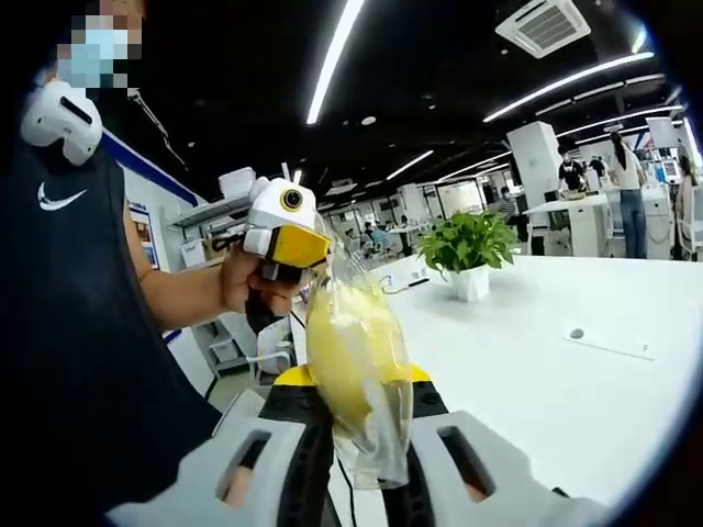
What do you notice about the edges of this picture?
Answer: Dark, curved fisheye vignetting
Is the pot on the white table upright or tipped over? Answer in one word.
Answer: Upright
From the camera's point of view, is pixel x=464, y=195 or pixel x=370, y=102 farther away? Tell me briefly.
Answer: pixel x=464, y=195
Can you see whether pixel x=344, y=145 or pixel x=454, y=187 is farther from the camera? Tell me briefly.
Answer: Pixel x=454, y=187 sits farther back.
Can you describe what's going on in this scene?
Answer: In an open-plan office with a dark ceiling and strip lights, a person in a dark sleeveless top holds a white and yellow handheld device beside a large white table. In front of the camera, gripper jaws are around a clear plastic package with something pale yellow inside. A leafy plant in a white pot sits on the table, and other people are standing or sitting in the background.
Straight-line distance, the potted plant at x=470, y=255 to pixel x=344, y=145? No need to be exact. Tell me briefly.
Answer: Just about 4.0 metres.
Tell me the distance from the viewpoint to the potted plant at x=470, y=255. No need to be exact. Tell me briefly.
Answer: That's 0.7 metres.
